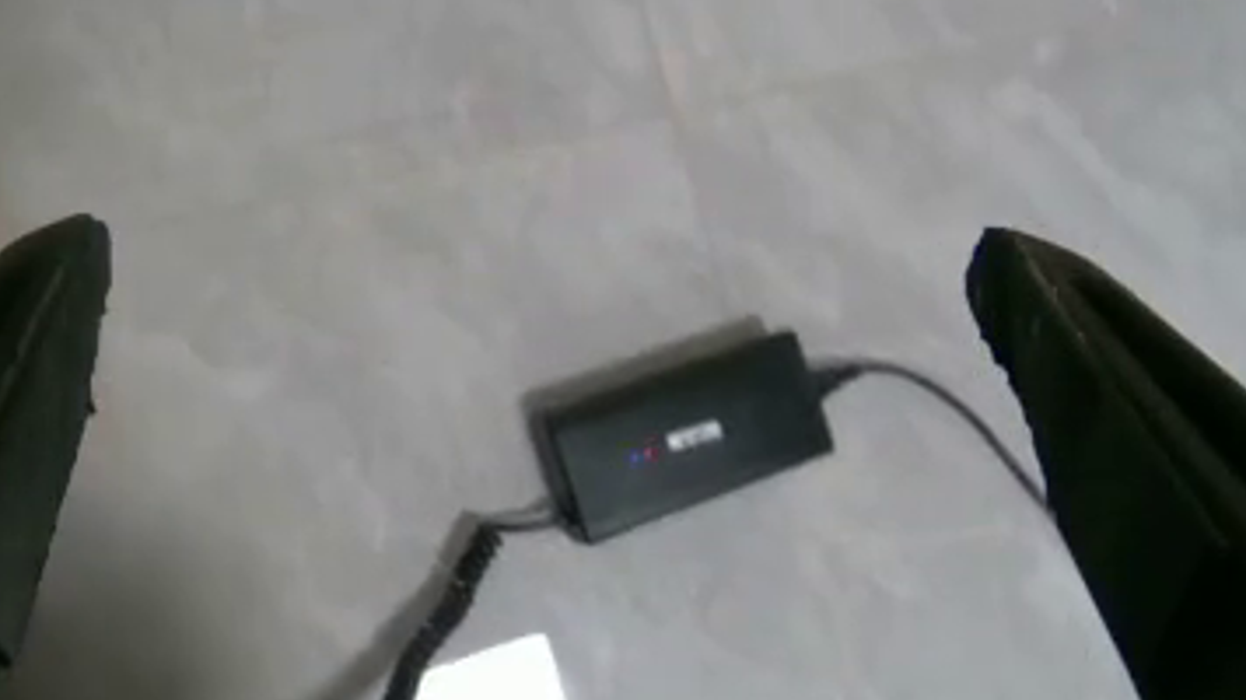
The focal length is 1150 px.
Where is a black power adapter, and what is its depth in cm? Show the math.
Location: (698, 425)
Opposite edges: (656, 364), (707, 498)
Size in the image = √((707 − 656)² + (498 − 364)²) = 143 px
Physical size ≈ 10.6 cm
Depth = focal length × physical size ÷ size in the image = 1150 × 10.6 ÷ 143 = 85.2 cm
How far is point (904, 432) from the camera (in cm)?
91.6
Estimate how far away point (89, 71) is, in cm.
83.0
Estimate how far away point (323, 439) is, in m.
0.823
